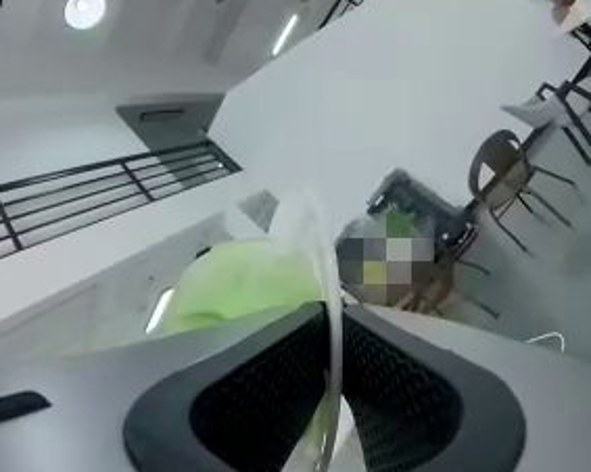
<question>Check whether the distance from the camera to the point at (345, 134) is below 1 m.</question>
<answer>No</answer>
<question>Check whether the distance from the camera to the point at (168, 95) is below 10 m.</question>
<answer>Yes</answer>
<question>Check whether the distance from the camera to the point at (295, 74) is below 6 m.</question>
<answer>Yes</answer>
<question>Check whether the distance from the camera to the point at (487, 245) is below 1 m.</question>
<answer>No</answer>
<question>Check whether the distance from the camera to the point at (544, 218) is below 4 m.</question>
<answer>Yes</answer>
